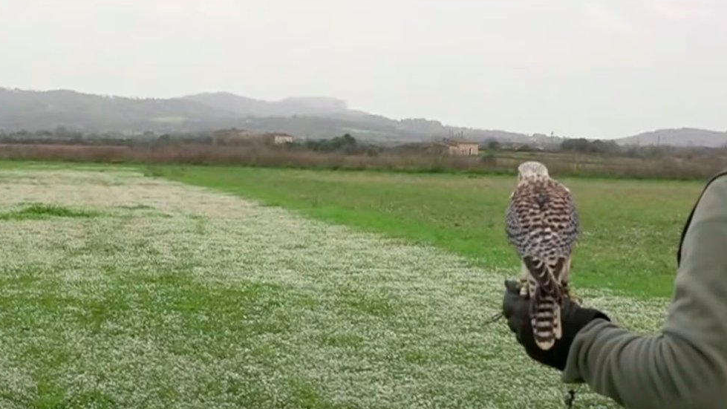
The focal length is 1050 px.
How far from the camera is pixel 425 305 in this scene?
61.0ft

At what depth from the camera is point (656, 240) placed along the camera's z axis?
34.9m

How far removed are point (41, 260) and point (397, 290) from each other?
8628mm

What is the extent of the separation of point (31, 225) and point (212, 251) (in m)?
8.84

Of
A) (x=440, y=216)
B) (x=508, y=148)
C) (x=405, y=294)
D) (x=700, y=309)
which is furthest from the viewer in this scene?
(x=508, y=148)

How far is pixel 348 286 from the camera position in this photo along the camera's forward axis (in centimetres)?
2084

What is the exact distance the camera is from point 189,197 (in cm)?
5243

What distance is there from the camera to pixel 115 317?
53.8ft

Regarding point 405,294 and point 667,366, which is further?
point 405,294

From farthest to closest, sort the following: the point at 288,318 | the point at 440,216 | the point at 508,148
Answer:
the point at 508,148
the point at 440,216
the point at 288,318

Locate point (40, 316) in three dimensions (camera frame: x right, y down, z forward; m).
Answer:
(-5.02, 1.74, 16.26)

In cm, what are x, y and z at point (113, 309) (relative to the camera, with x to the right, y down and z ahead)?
(-410, 172, 1717)

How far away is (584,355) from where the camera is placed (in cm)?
338

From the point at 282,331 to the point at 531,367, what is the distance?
13.0ft

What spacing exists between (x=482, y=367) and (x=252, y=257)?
502 inches

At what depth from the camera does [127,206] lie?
43556 mm

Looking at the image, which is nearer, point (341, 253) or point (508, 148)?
point (341, 253)

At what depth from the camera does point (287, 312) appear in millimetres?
17355

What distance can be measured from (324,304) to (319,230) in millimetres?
15762

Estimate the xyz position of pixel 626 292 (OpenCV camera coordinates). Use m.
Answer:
(5.26, 1.77, 20.99)

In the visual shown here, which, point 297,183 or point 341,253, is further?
point 297,183

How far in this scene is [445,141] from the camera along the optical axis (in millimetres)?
16976

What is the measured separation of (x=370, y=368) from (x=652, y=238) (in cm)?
2419
